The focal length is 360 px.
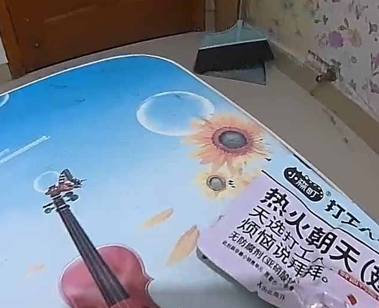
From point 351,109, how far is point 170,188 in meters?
1.150

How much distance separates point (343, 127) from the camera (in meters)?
1.184

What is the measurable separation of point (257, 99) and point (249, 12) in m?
0.490

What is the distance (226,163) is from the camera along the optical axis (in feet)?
0.642

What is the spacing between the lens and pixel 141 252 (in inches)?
5.92

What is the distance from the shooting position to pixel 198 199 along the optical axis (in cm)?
17.5

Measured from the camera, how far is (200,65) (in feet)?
4.503

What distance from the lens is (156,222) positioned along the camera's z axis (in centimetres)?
16.3

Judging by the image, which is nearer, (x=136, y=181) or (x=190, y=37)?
(x=136, y=181)

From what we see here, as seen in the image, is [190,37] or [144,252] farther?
[190,37]

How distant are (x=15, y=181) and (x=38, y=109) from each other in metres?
0.073

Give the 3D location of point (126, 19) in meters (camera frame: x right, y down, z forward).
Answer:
(-0.254, -0.602, 1.514)

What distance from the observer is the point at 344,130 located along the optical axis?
1.168 m

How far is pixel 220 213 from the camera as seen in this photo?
167 millimetres

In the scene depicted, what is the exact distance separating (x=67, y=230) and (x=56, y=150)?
6.3 centimetres

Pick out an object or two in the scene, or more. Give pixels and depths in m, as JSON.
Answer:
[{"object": "dustpan", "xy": [232, 51], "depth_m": 1.345}]

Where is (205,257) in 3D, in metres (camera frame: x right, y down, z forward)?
(0.007, 0.043, 0.149)
